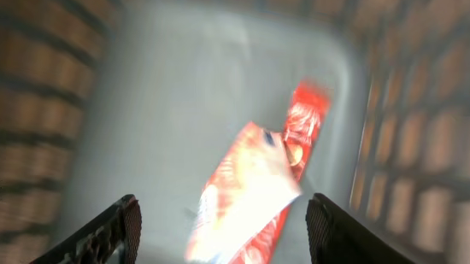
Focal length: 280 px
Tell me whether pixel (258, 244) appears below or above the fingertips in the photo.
Pixel (258, 244) appears below the fingertips in the photo.
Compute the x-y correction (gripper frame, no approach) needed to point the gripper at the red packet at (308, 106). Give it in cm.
The gripper should go 6.6 cm to the right and 2.1 cm down.
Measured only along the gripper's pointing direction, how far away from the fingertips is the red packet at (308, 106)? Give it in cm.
Around 12.7 cm to go.
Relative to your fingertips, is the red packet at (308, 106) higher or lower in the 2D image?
In the 2D image, the red packet at (308, 106) appears higher than the fingertips.
